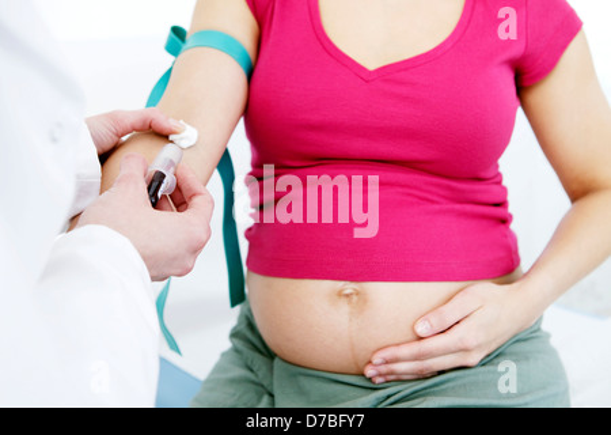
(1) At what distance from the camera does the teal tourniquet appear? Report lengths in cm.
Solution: 106.6
